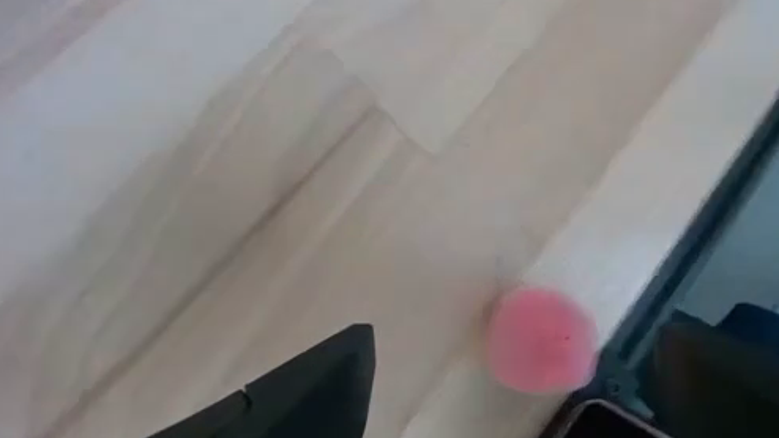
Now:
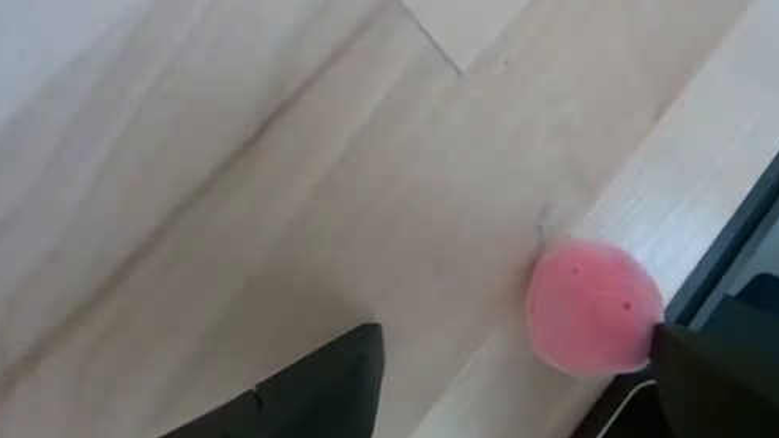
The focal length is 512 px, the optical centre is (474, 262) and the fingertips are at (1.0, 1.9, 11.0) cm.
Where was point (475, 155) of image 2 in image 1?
[443, 219]
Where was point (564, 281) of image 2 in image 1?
[516, 319]
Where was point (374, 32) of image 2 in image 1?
[361, 132]
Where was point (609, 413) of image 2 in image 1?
[562, 425]
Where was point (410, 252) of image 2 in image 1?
[393, 296]
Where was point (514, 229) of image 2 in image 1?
[477, 275]
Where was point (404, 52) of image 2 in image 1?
[385, 146]
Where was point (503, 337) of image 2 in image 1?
[470, 363]
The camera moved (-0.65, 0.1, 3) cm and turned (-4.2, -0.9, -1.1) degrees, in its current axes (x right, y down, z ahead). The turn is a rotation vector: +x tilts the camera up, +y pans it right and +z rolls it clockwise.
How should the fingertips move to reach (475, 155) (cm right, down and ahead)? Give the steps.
Same point in image 1: (443, 219)
Lens distortion: small
Without the rotation = (443, 219) rotated by (4.2, 0.9, 1.1) degrees = (452, 180)
Parallax in y = 180 - 155 = 25 px
Pixels from centre = 180 - 262 = -82 px
Depth = (focal length * move down - pixels from centre * move ahead) / parallax = (512 * 0.1 - (-82) * 3) / 25 = (51.2 - (-246)) / 25 = 297.2 / 25 = 11.9 cm
Right of the camera = (x - centre x) * depth / focal length = (475 - 474) * 11.9 / 512 = 0.0 cm
Down from the camera = (y - centre y) * depth / focal length = (155 - 262) * 11.9 / 512 = -2.5 cm
From the fingertips = (right, down, depth) - fingertips = (0.0, -2.5, 11.9) - (1.0, 1.9, 11.0) = (-1.0, -4.4, 0.9) cm
Is that point where the fingertips would close? no
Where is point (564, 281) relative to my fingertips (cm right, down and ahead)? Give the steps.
Same point in image 1: (516, 319)
Lens distortion: small
Without the rotation = (516, 319) rotated by (4.2, 0.9, 1.1) degrees = (523, 282)
Parallax in x = 523 - 564 = -41 px
Pixels from centre = 523 - 474 = 49 px
Depth = (focal length * move right - pixels from centre * move ahead) / parallax = (512 * (-0.65) - 49 * 3) / (-41) = (-332.8 - 147) / (-41) = -479.8 / (-41) = 11.7 cm
Right of the camera = (x - centre x) * depth / focal length = (564 - 474) * 11.7 / 512 = 2.1 cm
Down from the camera = (y - centre y) * depth / focal length = (281 - 262) * 11.7 / 512 = 0.4 cm
From the fingertips = (right, down, depth) - fingertips = (2.1, 0.4, 11.7) - (1.0, 1.9, 11.0) = (1.1, -1.5, 0.7) cm
Is that point where the fingertips would close? maybe
